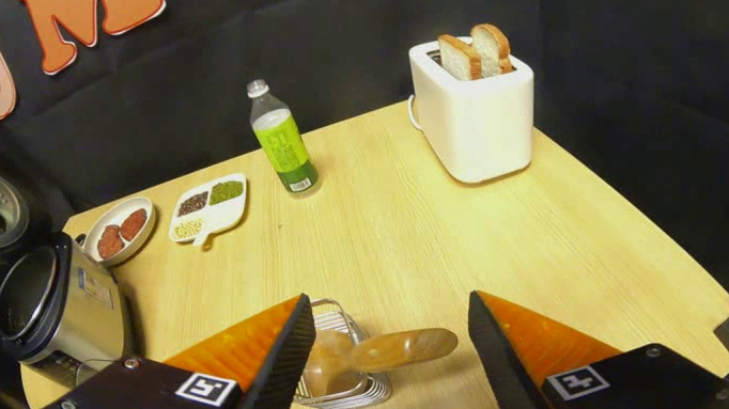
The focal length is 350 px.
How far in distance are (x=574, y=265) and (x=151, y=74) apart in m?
0.819

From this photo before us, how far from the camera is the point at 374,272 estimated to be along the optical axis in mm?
392

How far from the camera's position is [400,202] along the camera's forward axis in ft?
1.547

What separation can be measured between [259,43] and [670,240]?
76.8cm

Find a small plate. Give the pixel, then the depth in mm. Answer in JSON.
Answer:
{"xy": [119, 232], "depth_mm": 591}

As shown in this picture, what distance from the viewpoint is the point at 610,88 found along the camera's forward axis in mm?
562

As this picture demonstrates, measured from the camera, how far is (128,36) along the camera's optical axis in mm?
505

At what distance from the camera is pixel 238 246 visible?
492 mm

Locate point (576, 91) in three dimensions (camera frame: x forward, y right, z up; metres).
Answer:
(0.663, 0.507, 0.287)

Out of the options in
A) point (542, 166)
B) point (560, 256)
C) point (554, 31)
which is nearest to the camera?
point (560, 256)

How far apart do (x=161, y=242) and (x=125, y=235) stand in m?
0.113

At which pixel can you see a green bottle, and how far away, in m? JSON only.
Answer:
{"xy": [283, 142], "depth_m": 0.473}

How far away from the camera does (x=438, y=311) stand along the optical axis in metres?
0.328

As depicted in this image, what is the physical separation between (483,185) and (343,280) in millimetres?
231

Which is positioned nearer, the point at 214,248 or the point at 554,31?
the point at 214,248

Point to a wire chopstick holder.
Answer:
(344,388)

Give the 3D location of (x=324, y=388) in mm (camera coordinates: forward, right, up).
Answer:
(213, -30, -151)

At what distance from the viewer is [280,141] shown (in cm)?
46.9

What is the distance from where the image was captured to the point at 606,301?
10.26 inches

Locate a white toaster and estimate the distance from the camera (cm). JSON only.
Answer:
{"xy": [472, 121], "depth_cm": 36.6}

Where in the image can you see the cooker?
(61, 308)

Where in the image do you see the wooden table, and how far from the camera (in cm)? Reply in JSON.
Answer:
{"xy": [446, 238], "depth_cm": 39.8}

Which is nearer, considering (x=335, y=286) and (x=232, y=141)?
(x=335, y=286)
